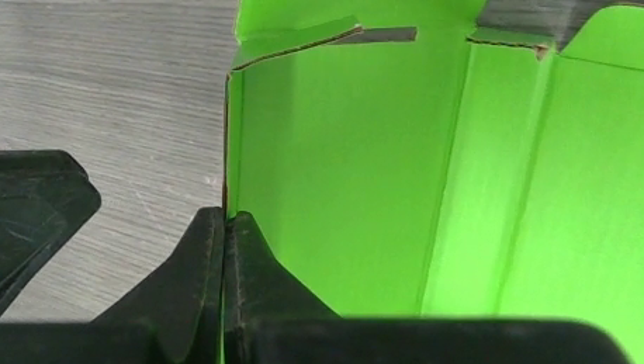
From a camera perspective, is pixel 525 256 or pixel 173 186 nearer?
pixel 525 256

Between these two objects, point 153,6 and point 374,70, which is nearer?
point 374,70

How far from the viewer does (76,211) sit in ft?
0.516

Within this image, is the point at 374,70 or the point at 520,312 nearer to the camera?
the point at 374,70

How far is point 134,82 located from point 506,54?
0.144m

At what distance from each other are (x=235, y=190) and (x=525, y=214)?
3.76 inches

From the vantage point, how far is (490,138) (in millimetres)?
189

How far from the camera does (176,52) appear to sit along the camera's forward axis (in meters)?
0.229

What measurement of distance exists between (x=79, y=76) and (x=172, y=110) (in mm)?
51

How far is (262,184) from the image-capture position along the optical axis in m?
0.144

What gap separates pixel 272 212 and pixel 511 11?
0.301ft

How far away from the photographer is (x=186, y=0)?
0.219 meters

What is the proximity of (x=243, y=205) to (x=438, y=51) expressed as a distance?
0.241 ft

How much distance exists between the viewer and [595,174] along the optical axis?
17.9 cm

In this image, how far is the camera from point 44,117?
270mm

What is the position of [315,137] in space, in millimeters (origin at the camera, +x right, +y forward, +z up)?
(-2, 151, 11)

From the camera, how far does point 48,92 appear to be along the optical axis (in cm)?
26.4

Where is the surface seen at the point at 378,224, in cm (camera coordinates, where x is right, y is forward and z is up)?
(1.6, 18.1, -1.2)

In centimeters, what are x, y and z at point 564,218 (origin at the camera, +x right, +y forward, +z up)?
(6.8, 18.6, -1.0)

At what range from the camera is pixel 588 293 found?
188 millimetres

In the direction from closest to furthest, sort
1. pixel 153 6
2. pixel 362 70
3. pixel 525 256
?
pixel 362 70 → pixel 525 256 → pixel 153 6

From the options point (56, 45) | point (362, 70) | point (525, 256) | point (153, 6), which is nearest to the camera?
point (362, 70)

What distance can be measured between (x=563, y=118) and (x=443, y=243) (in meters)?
0.053
